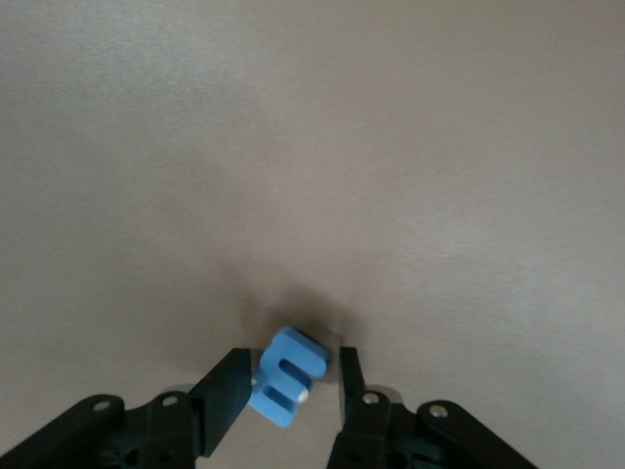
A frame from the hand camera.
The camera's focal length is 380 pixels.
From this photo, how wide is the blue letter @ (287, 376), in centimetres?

2.3

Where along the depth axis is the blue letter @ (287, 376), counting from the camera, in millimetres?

147

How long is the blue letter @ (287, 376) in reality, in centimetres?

3.5

